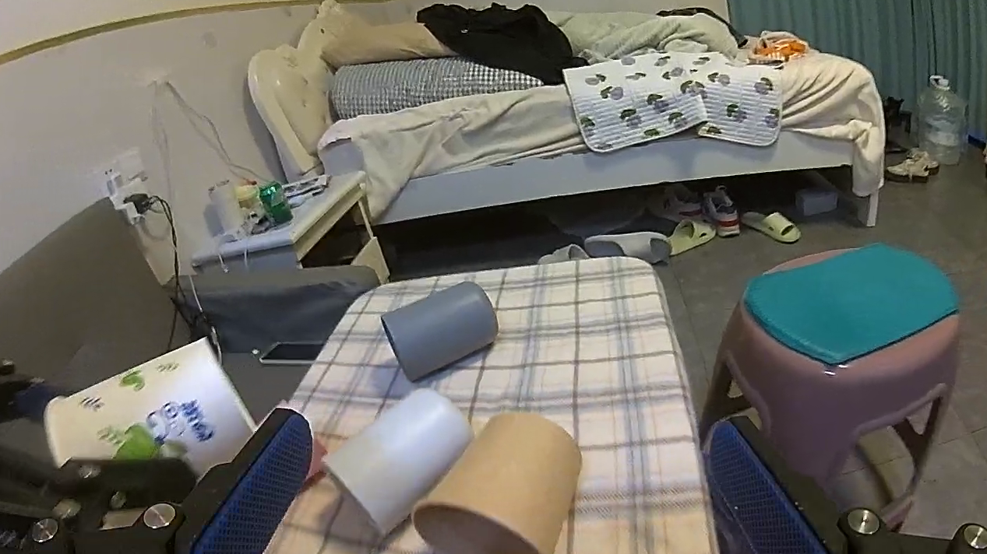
the on-screen vertical direction for getting the grey cylindrical cup at (x=440, y=330) to the tan cardboard cup at (x=502, y=501) is down
The translation of the smooth white plastic cup at (x=401, y=470) that puts it where the grey cylindrical cup at (x=440, y=330) is, in camera coordinates, is 0.7 cm right, 8.0 cm up and 14.7 cm forward.
toward the tan cardboard cup at (x=502, y=501), the camera-relative depth direction for the grey cylindrical cup at (x=440, y=330): closer
